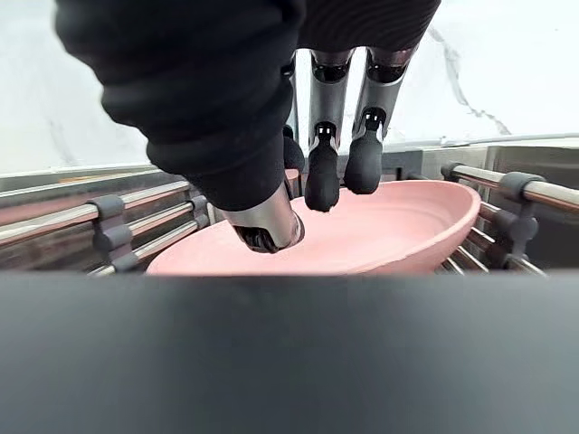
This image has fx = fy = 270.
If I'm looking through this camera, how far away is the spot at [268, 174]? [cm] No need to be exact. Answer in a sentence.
The spot at [268, 174] sits 7 cm from the camera.
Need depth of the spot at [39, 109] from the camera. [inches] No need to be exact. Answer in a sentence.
The spot at [39, 109] lies at roughly 23 in from the camera.
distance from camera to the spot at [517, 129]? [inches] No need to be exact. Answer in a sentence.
Along the camera's viewing axis, the spot at [517, 129] is 19 in out.
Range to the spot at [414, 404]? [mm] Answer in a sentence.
From where the picture was taken, the spot at [414, 404] is about 31 mm away.
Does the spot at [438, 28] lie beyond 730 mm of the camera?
no
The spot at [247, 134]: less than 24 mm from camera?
no
